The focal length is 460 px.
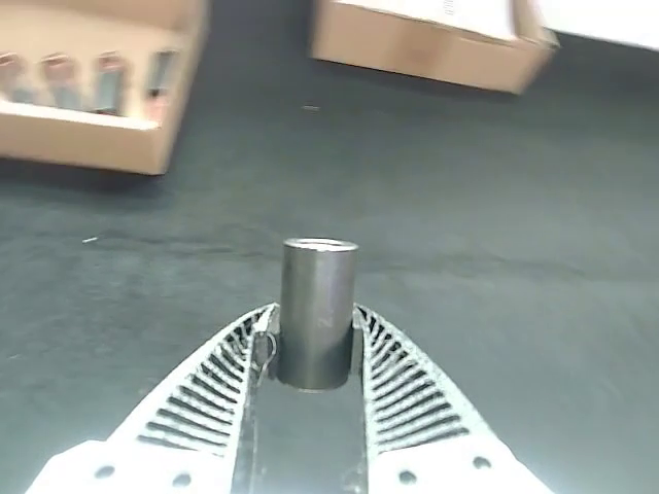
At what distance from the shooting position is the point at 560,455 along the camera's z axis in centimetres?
26.0

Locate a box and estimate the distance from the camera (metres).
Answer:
(432, 46), 0.383 metres

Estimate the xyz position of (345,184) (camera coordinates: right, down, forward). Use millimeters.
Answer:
(3, -45, 330)

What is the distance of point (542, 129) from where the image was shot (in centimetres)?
41.1

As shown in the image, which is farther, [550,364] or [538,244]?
[538,244]

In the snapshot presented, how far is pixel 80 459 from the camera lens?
2.90 inches

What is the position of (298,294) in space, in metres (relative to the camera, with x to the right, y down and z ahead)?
(-0.011, 0.012, 0.117)

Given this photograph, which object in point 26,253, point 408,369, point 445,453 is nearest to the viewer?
point 445,453

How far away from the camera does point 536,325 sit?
0.302 m

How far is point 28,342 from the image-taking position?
9.12 inches

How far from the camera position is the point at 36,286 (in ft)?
0.809

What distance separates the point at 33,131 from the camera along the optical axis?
262 mm

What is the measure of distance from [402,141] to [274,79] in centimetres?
11.3

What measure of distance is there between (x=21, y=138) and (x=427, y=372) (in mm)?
277

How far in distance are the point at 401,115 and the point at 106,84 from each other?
0.715 feet

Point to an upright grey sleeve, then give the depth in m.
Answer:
[317,303], 0.116 m

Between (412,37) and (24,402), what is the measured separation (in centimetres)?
35.4

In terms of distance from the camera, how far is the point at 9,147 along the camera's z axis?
0.272 meters

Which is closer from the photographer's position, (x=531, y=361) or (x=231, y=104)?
(x=531, y=361)
